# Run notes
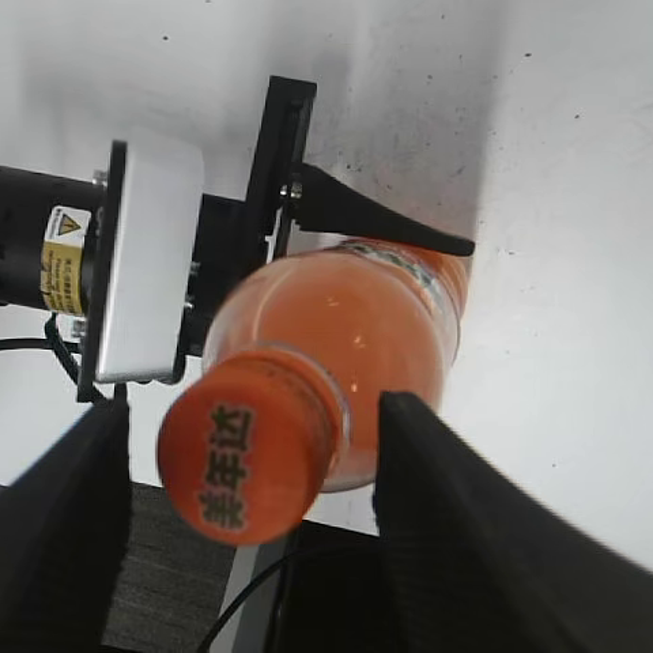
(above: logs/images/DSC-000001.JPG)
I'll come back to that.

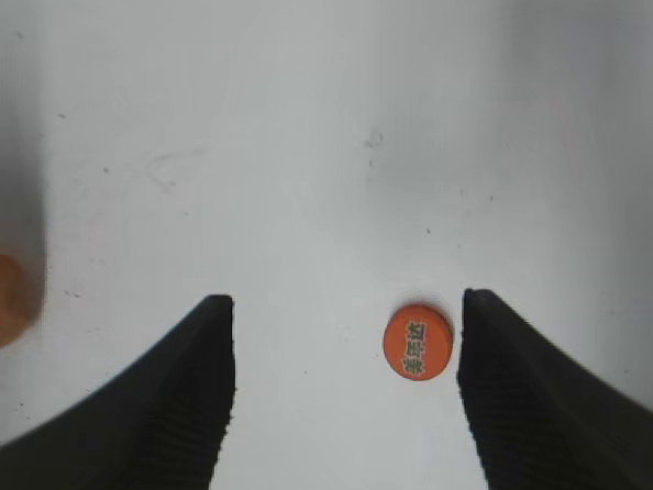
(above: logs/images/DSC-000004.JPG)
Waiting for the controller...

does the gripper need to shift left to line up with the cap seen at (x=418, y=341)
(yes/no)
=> no
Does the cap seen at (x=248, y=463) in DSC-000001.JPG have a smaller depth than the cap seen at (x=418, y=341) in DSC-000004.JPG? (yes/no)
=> yes
